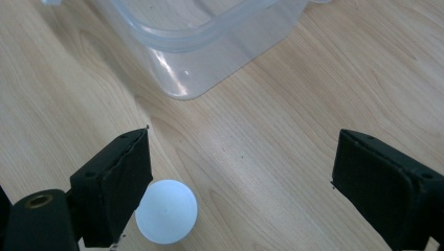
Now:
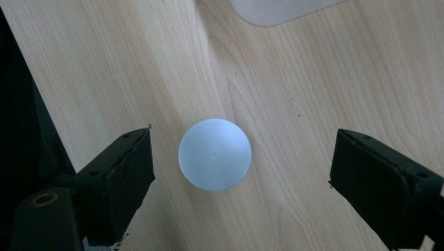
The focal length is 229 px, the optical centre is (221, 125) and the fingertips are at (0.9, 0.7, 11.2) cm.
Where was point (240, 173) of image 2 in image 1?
[188, 225]
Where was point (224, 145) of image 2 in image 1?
[172, 202]
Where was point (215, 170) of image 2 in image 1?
[168, 227]
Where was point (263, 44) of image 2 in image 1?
[195, 111]
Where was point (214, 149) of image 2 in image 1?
[165, 206]
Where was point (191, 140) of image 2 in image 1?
[147, 199]
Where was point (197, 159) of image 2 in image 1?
[152, 215]
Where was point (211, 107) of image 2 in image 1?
[166, 173]
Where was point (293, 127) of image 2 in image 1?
[240, 168]
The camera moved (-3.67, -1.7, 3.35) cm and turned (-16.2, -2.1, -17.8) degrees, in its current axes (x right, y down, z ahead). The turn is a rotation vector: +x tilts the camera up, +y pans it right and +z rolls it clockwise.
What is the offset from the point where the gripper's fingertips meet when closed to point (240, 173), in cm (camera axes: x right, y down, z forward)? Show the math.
Match in image 1: (188, 225)
Lens distortion: small
Corrected for the turn = (188, 225) rotated by (16.2, 2.1, 17.8) degrees = (181, 143)
Parallax in x = 181 − 240 = -59 px
Pixels from centre = 181 − 221 = -40 px
Depth = (focal length × move right − pixels from centre × move ahead) ÷ parallax = (229 × (-3.67) − (-40) × 3.35) ÷ (-59) = (-840.43 − (-134)) ÷ (-59) = -706.43 ÷ (-59) = 12.0 cm
Right of the camera = (x − centre x) × depth ÷ focal length = (240 − 221) × 12.0 ÷ 229 = 1.0 cm
Down from the camera = (y − centre y) × depth ÷ focal length = (173 − 125) × 12.0 ÷ 229 = 2.5 cm
Offset = (right, down, depth) − fingertips = (1.0, 2.5, 12.0) − (0.9, 0.7, 11.2) = (0.1, 1.8, 0.8) cm
Between the fingers? no
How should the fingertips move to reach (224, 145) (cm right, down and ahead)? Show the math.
Match in image 1: (172, 202)
Lens distortion: small
Corrected for the turn = (172, 202) rotated by (16.2, 2.1, 17.8) degrees = (172, 119)
Parallax in x = 172 − 224 = -52 px
Pixels from centre = 172 − 221 = -49 px
Depth = (focal length × move right − pixels from centre × move ahead) ÷ parallax = (229 × (-3.67) − (-49) × 3.35) ÷ (-52) = (-840.43 − (-164.15)) ÷ (-52) = -676.28 ÷ (-52) = 13.0 cm
Right of the camera = (x − centre x) × depth ÷ focal length = (224 − 221) × 13.0 ÷ 229 = 0.2 cm
Down from the camera = (y − centre y) × depth ÷ focal length = (145 − 125) × 13.0 ÷ 229 = 1.1 cm
Offset = (right, down, depth) − fingertips = (0.2, 1.1, 13.0) − (0.9, 0.7, 11.2) = (-0.7, 0.4, 1.8) cm
Between the fingers? no
